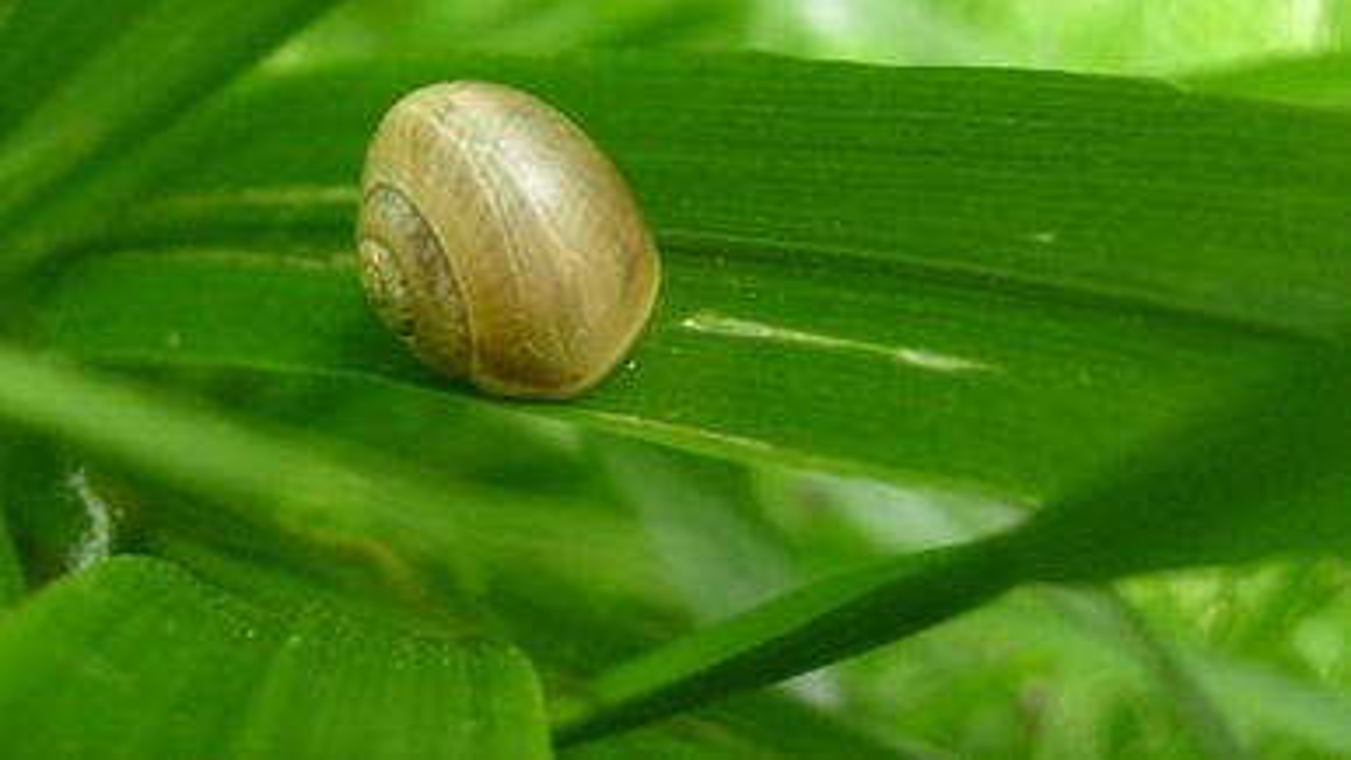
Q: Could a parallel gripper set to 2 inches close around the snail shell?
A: yep
